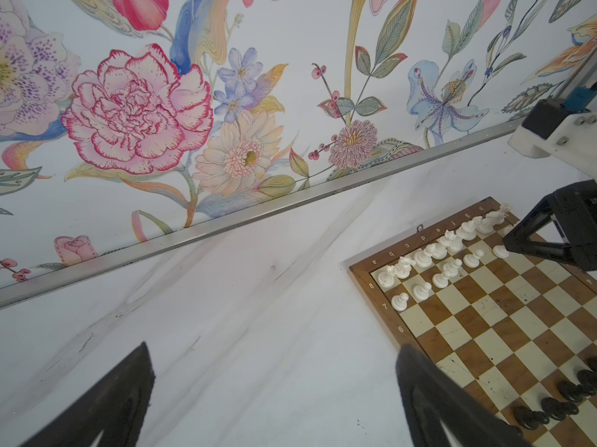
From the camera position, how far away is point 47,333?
0.921 ft

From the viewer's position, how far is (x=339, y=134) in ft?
1.316

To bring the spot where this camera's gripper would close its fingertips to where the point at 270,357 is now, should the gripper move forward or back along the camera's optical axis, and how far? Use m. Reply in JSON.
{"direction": "forward", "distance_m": 0.183}

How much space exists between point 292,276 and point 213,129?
0.203 metres

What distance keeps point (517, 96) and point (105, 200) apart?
73.1cm

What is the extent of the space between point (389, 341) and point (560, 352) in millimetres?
158

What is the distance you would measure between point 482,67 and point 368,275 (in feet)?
1.251

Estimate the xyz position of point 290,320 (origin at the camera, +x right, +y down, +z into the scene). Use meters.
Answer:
(-0.011, 0.107, 0.300)

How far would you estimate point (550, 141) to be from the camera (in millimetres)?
255

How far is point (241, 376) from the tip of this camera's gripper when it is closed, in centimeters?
20.7

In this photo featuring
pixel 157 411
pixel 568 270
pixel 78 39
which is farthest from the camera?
pixel 568 270

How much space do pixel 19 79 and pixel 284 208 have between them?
12.52 inches

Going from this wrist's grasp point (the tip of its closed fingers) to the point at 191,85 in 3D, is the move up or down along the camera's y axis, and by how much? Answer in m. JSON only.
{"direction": "up", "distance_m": 0.191}

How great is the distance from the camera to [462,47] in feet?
1.264

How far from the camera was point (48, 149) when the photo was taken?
24.2 centimetres

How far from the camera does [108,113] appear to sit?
245 mm

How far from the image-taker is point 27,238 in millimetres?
297

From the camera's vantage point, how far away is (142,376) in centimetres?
8.5

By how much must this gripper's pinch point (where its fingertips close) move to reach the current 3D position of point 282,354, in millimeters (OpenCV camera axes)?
(-9, 86, 185)

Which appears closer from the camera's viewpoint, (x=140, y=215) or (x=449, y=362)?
(x=449, y=362)

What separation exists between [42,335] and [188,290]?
0.178 m

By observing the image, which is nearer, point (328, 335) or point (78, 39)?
point (78, 39)

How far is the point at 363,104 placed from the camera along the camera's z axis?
1.254ft

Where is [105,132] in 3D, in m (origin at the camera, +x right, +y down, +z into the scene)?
(-0.213, -0.094, 0.255)

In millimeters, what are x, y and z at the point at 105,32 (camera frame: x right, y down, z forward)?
(-170, -158, 202)

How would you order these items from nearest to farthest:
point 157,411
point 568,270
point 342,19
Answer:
point 157,411
point 342,19
point 568,270
